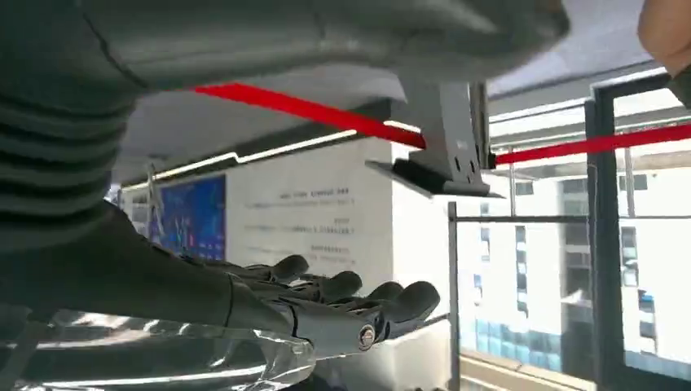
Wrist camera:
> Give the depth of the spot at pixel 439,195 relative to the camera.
approximately 103.9 centimetres
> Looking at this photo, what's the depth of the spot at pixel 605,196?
approximately 285.3 centimetres
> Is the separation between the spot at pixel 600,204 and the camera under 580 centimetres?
yep
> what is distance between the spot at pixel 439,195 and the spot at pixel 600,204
approximately 257.2 centimetres
